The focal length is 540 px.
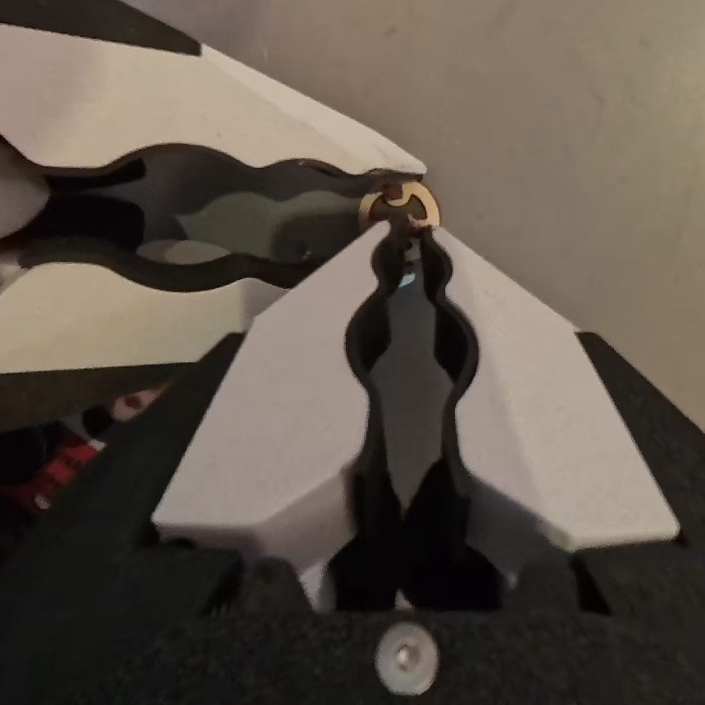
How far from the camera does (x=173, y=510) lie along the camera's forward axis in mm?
73

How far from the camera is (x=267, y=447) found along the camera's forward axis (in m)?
0.079

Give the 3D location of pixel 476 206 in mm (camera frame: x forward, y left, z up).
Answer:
(147, -36, 43)

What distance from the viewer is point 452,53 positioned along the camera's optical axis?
5.38 inches

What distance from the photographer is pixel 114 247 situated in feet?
0.426

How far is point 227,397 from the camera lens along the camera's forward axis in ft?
0.285

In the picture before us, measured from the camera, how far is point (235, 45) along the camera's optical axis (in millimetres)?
159

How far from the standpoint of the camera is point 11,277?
0.401 feet

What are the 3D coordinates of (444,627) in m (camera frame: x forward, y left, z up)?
(0.055, -0.009, -0.026)

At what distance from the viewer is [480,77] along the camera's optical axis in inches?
5.35

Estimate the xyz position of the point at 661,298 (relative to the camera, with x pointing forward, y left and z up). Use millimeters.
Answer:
(136, -84, 15)

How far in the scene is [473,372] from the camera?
86 millimetres
